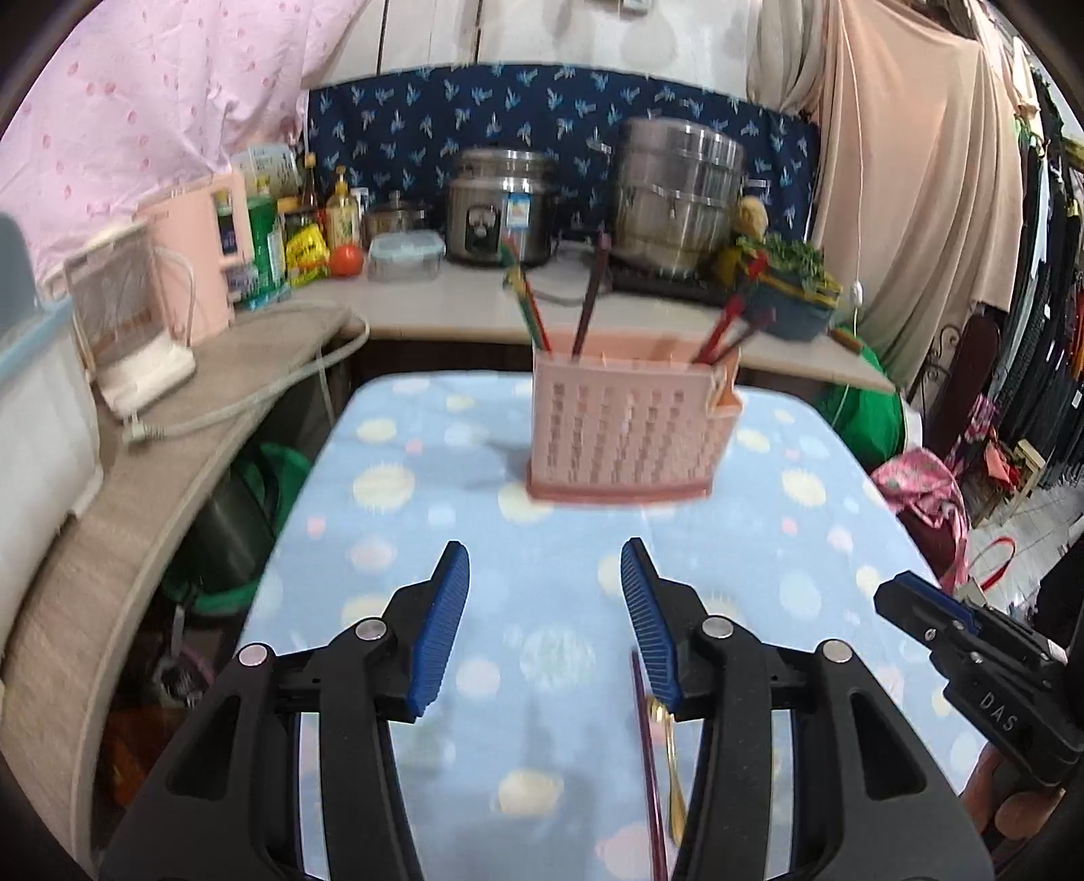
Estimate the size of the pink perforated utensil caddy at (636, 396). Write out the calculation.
Actual span ≈ 15.7 cm
Edges: (630, 504), (640, 333)
Span in the image = √((640 − 630)² + (504 − 333)²) = 171 px
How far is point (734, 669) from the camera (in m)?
0.062
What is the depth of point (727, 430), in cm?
34.8
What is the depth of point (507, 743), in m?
0.210
